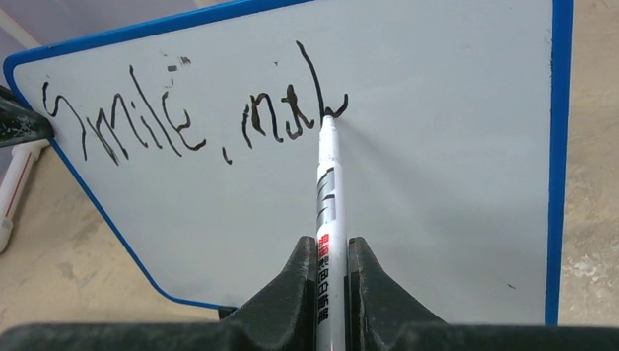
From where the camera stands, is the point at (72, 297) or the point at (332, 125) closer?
The point at (332, 125) is the nearer one.
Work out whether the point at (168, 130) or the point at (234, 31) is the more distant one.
That's the point at (168, 130).
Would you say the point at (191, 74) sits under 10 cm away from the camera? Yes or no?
no
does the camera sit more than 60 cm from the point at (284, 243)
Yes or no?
no
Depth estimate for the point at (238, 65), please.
Approximately 20.0 cm.
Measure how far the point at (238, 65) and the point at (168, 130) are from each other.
6.7 cm
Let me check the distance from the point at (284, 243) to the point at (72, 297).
Just about 32.3 cm.
